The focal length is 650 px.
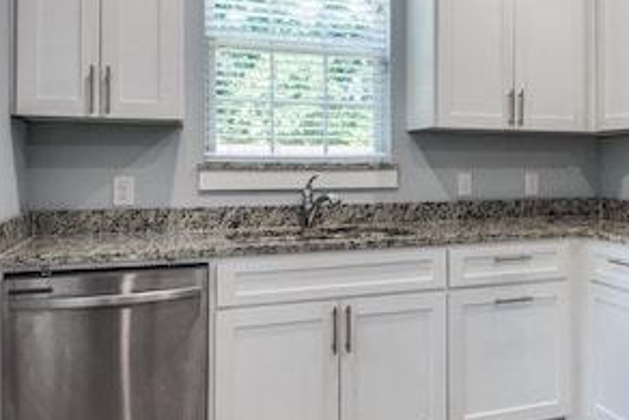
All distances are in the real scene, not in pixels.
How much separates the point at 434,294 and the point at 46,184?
63.6 inches

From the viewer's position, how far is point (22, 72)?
2477mm

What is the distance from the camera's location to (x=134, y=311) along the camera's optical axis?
2330 millimetres

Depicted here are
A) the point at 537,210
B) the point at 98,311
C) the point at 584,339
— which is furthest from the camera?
the point at 537,210

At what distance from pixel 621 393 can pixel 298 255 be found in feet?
4.65

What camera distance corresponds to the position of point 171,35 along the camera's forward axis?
8.50ft

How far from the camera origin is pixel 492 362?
106 inches

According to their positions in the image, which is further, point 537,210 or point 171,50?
point 537,210

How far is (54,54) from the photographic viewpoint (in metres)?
2.50

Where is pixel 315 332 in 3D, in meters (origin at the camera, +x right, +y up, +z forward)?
(0.02, -0.45, 2.52)

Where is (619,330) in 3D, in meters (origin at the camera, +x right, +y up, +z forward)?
(1.24, -0.49, 2.56)

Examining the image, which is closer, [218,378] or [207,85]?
[218,378]

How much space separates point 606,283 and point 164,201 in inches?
75.0

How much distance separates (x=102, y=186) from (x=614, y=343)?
7.25 feet

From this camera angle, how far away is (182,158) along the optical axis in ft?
9.67

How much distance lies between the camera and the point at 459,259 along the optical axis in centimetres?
263

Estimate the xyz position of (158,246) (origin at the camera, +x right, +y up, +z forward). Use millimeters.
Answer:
(-532, -118, 2440)

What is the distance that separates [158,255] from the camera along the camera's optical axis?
234 centimetres

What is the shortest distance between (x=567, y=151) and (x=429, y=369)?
1.53m

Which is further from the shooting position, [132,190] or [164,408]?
[132,190]

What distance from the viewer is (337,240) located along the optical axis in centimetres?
253

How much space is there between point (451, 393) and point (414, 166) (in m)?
1.10

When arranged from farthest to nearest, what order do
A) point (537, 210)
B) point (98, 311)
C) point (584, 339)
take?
point (537, 210), point (584, 339), point (98, 311)
